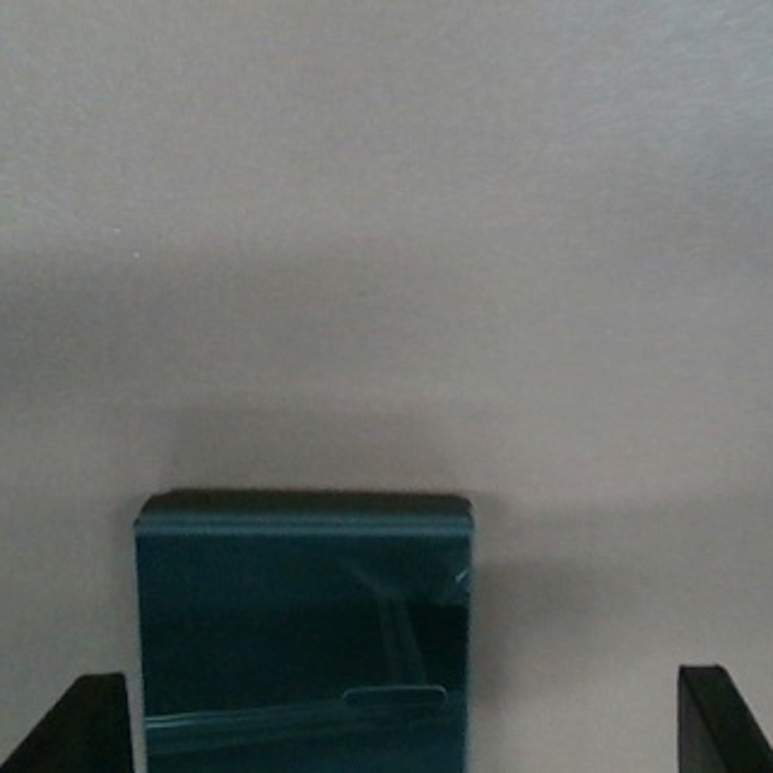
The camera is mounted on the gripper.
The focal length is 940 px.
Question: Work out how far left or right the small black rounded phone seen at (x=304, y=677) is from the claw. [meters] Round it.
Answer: 0.02m left

